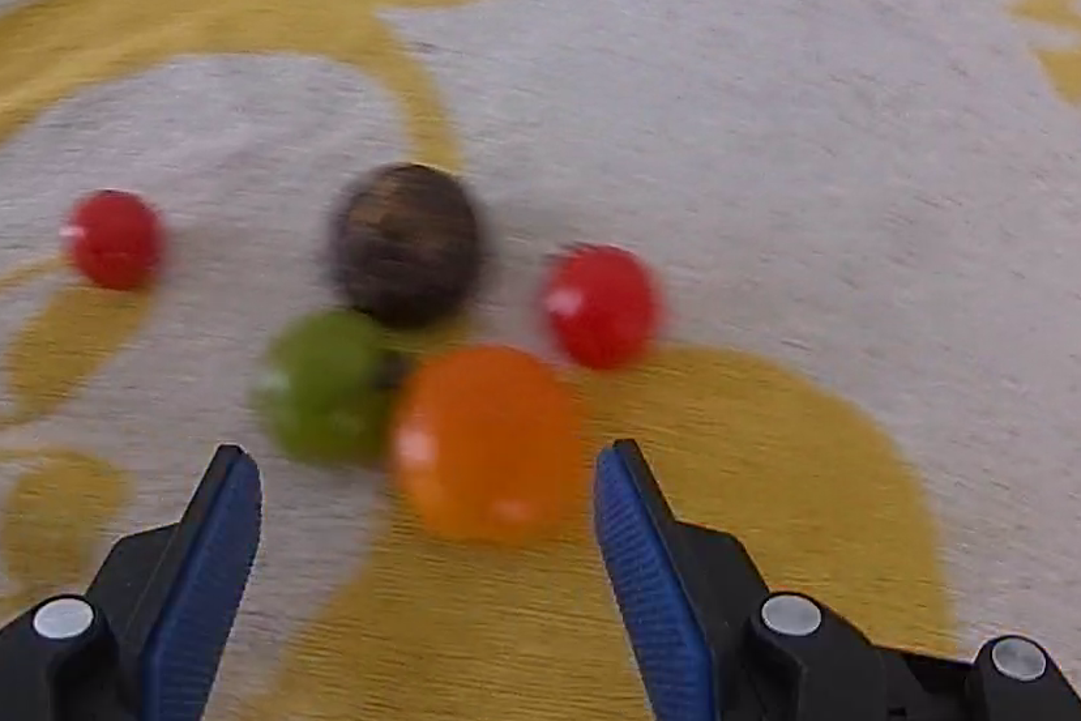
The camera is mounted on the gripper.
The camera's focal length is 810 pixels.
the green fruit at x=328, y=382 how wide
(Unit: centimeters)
2.8 centimeters
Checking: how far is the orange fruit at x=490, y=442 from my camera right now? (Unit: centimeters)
14.5 centimeters
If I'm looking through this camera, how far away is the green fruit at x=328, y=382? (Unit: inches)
6.3 inches
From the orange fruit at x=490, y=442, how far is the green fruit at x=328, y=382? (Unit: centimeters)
3.7 centimeters
